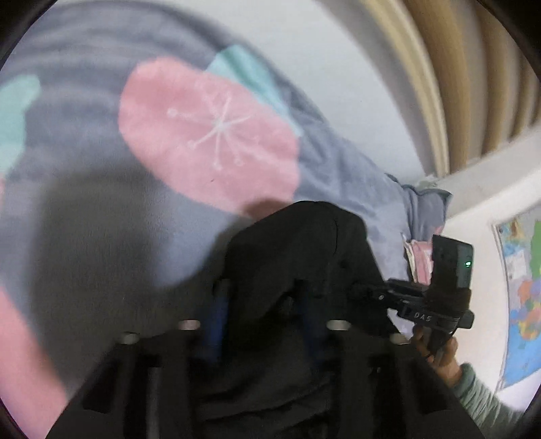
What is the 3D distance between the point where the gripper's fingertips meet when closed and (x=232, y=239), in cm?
4.4

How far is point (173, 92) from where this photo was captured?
0.486ft

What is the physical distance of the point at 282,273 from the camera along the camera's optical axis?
11.7 cm

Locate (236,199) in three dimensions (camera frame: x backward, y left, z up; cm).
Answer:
(-17.5, 2.6, 2.5)

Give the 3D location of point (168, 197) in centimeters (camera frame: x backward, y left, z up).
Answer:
(-13.2, 6.8, 2.1)

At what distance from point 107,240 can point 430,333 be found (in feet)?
0.942

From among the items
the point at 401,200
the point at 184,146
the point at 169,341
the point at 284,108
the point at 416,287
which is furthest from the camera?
the point at 401,200

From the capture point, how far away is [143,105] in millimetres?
127

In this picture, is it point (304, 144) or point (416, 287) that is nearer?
point (416, 287)

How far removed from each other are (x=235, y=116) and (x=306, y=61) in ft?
0.661

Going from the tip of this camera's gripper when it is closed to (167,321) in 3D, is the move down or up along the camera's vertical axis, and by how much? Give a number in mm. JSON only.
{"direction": "down", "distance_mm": 21}

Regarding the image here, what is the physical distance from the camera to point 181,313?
11.5 centimetres

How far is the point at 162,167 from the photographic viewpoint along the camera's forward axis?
0.438ft

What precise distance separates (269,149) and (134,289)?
0.191m

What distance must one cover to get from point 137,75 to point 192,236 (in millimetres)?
159

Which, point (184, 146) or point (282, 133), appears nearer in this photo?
point (184, 146)

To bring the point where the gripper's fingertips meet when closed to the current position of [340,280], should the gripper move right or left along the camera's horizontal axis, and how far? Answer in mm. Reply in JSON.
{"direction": "right", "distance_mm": 69}

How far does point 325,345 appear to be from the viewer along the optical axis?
0.235 ft

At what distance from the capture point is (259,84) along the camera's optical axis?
0.788ft

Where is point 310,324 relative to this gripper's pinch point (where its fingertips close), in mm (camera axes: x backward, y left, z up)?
(48, -19, -7)

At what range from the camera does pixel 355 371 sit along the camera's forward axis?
0.052 meters

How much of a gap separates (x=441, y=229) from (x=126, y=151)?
0.906 m

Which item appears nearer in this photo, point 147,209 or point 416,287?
point 147,209

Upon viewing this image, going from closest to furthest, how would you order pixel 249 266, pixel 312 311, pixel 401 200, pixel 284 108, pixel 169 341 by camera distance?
1. pixel 169 341
2. pixel 312 311
3. pixel 249 266
4. pixel 284 108
5. pixel 401 200

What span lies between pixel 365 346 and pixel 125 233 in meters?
0.137

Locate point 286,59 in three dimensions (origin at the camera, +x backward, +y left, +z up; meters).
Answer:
(-0.259, -0.032, 0.277)

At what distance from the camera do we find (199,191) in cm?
15.2
